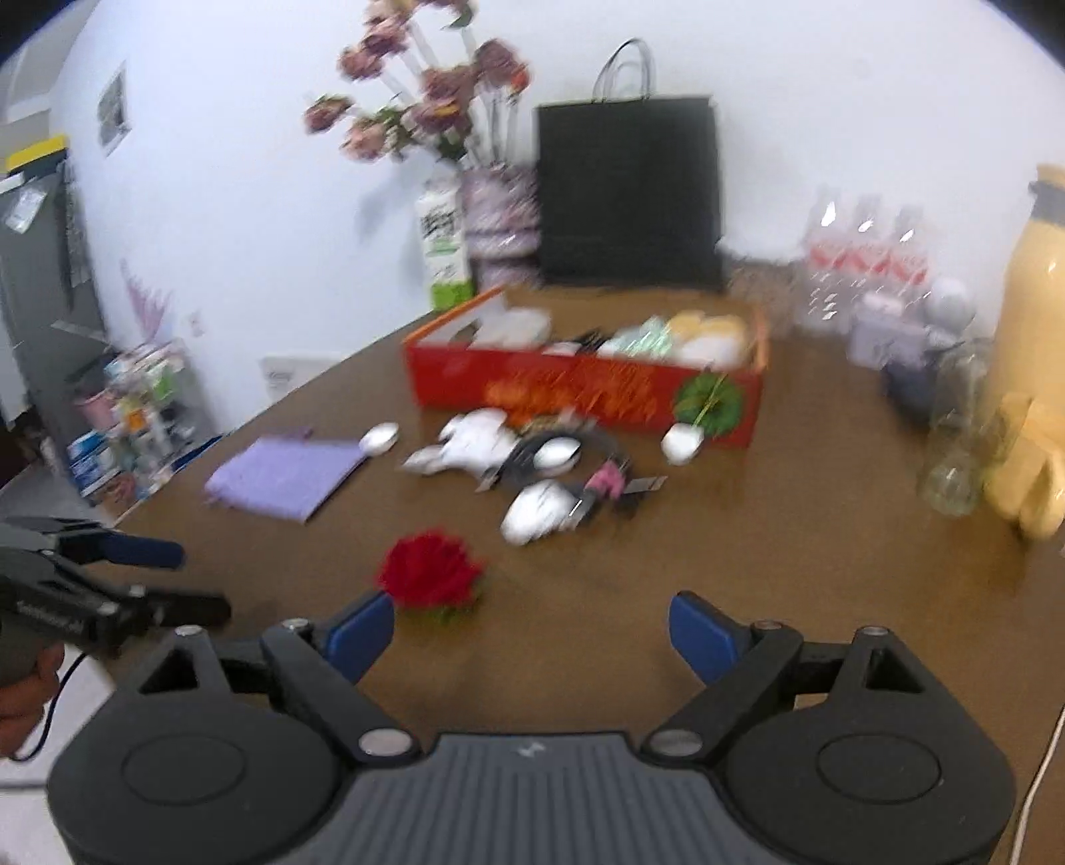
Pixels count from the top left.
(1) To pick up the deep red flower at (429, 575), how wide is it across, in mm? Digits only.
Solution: 60
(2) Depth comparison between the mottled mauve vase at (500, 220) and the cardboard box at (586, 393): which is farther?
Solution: mottled mauve vase
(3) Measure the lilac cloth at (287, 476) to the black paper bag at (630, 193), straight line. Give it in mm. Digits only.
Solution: 535
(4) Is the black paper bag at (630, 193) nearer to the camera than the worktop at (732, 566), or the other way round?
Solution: worktop
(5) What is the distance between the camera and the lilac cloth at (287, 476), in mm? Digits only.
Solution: 401
